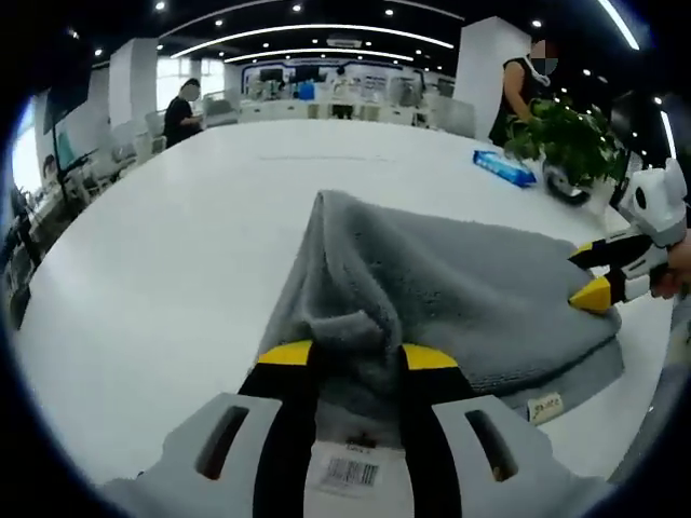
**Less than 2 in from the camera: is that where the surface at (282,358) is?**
no

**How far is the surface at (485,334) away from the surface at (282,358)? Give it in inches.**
approx. 4.6 in

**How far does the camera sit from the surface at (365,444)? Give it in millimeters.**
approx. 83 mm

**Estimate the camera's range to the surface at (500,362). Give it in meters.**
approx. 0.106 m

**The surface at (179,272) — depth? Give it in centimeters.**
approx. 15.6 cm

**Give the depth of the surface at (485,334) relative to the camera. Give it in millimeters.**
approx. 118 mm

